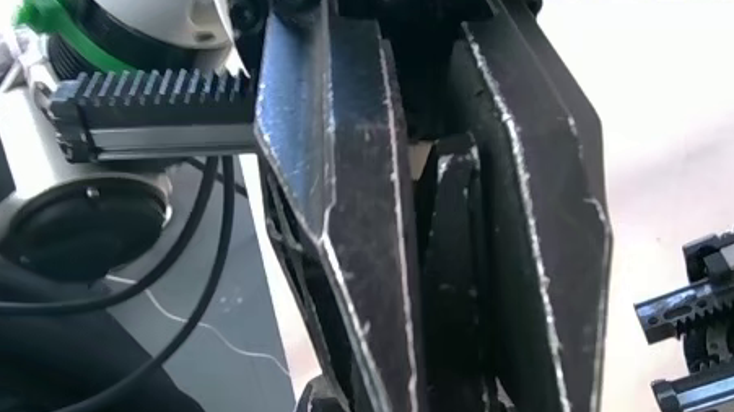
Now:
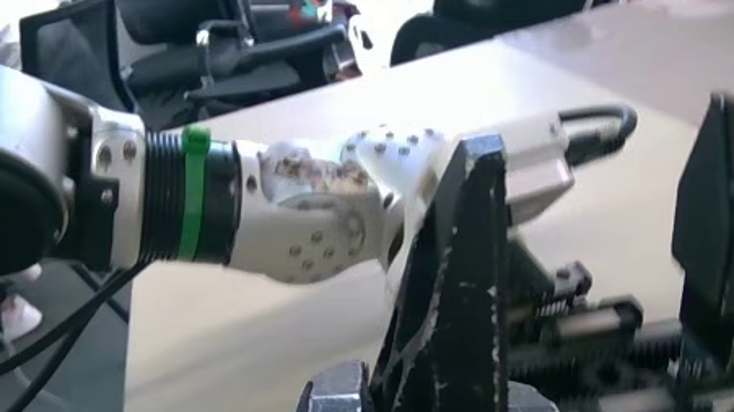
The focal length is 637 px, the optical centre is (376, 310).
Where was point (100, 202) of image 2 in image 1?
moved
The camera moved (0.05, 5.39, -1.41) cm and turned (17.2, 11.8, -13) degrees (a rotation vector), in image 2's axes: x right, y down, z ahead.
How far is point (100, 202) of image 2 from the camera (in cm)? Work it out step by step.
Same point in image 1: it moved, so can't triangulate
Depth ~ 24.8 cm
